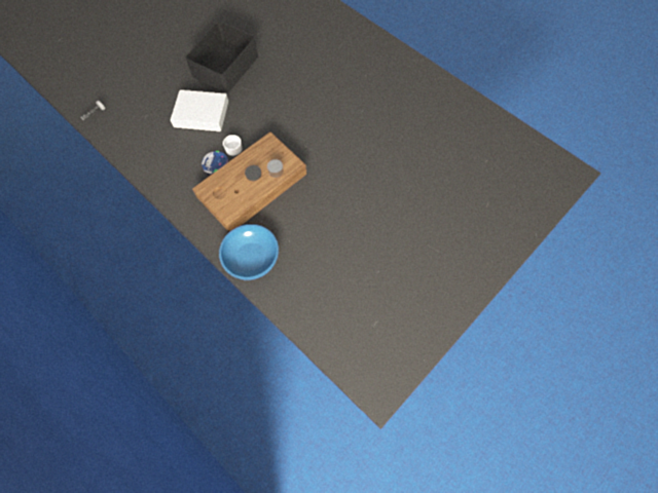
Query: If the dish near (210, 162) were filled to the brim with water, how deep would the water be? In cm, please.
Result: 0.8
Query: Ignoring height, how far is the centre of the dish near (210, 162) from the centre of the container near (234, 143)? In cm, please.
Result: 5.1
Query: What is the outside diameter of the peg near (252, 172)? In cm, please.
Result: 3.1
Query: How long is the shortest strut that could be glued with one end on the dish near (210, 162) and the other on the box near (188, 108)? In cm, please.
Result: 5.7
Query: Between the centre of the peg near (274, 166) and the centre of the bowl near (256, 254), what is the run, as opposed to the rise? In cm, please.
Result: 16.8
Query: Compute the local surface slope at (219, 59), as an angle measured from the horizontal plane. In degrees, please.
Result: 0
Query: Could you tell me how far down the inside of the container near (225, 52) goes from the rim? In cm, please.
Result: 5.0
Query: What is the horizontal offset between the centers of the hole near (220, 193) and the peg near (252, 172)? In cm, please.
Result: 7.2
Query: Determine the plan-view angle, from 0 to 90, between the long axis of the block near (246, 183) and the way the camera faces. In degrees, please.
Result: 50
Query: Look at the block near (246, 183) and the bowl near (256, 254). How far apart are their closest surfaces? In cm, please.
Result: 1.2
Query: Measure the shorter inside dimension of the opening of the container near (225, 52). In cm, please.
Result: 9.6
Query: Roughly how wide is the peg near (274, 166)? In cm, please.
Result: 2.9
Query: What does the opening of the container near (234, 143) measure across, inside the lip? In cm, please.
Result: 3.2
